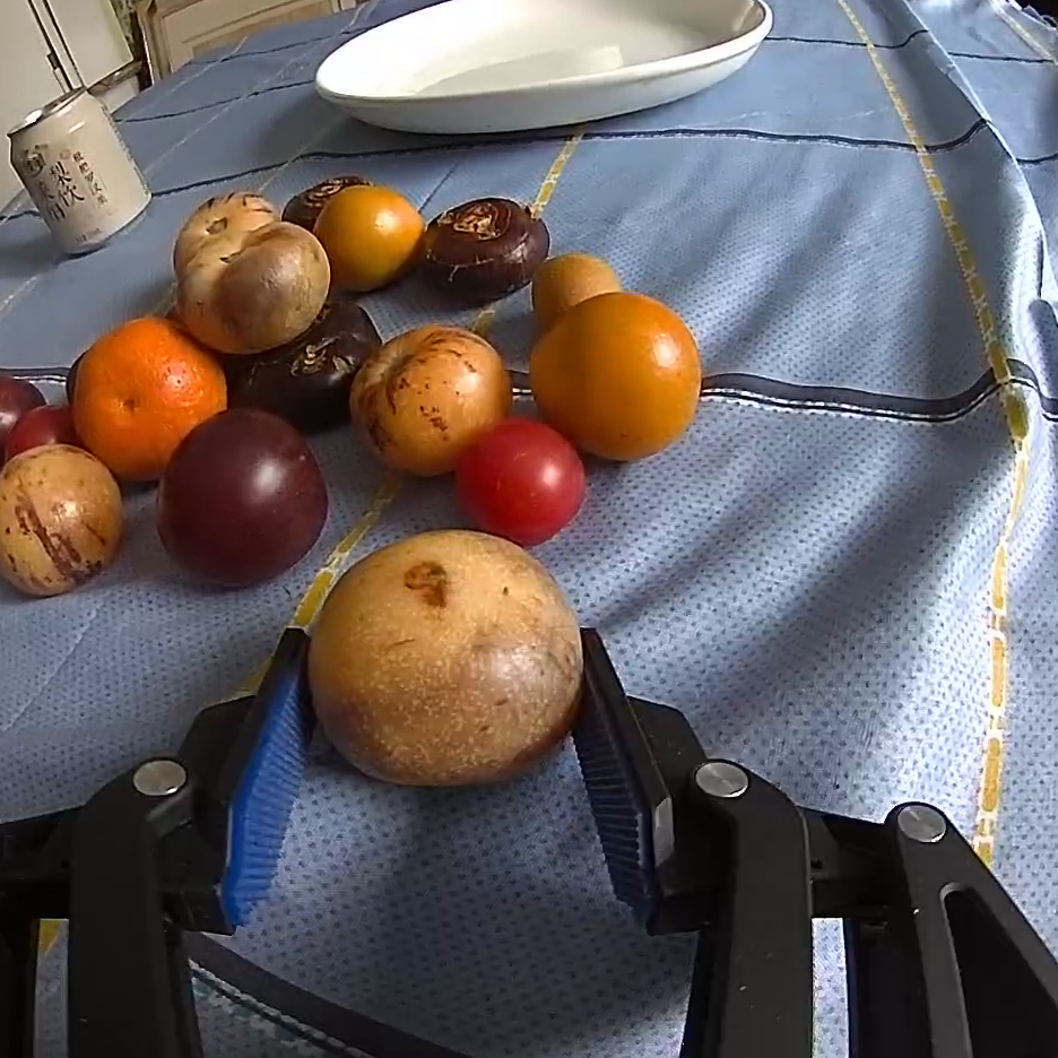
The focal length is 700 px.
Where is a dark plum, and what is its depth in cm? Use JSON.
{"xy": [241, 497], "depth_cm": 14.5}
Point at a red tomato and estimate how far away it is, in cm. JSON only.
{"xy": [519, 479], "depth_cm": 14.1}
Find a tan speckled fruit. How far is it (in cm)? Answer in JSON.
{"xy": [445, 657], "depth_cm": 9.6}
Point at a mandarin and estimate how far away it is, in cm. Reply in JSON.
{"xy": [146, 397], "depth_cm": 17.7}
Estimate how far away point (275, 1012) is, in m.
0.083
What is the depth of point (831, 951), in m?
0.080
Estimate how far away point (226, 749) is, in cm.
8.5
